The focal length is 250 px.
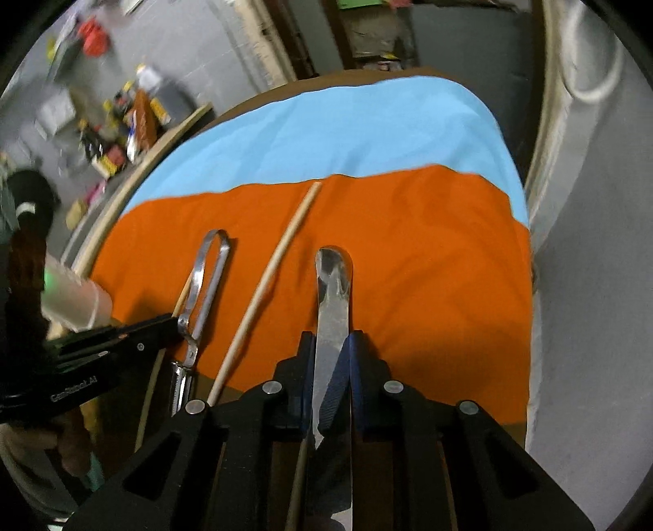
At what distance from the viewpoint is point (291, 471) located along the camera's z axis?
9.4 cm

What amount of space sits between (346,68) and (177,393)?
1.93 m

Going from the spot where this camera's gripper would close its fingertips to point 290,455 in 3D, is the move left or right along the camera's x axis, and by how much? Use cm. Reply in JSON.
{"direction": "left", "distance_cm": 2.0}

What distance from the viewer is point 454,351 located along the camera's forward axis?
0.10 m

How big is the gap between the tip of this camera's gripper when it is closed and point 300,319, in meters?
0.02

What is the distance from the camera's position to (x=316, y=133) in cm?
20.6

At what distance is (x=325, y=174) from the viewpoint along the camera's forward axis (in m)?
0.18

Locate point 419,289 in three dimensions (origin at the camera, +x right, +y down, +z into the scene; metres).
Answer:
(0.047, 0.007, 0.123)

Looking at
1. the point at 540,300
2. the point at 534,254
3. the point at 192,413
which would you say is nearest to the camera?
the point at 192,413

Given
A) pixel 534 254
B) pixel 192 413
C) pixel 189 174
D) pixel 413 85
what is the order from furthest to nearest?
pixel 534 254 > pixel 189 174 > pixel 413 85 > pixel 192 413

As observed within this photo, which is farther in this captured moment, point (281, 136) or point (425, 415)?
point (281, 136)

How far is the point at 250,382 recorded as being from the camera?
123mm

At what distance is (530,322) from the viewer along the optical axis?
4.41 inches

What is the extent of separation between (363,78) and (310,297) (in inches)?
10.58

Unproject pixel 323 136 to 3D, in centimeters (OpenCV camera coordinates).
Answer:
(-0.5, -12.4, 20.1)

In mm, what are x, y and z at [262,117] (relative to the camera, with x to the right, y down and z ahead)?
(-81, -193, 255)

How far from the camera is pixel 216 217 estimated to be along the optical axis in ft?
0.66

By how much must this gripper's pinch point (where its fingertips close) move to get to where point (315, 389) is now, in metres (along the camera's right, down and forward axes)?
(-0.007, 0.010, -0.033)

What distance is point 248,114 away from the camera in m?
0.27

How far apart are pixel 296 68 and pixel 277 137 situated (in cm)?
50.8

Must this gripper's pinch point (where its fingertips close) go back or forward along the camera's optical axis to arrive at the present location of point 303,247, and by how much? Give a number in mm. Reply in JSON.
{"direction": "forward", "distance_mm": 27}

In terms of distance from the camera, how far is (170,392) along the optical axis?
126 millimetres

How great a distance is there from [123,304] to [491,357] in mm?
310

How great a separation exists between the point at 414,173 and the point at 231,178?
0.561 feet

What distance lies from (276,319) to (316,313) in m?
0.02

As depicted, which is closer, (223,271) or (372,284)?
(372,284)

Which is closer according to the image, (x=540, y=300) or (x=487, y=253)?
(x=487, y=253)
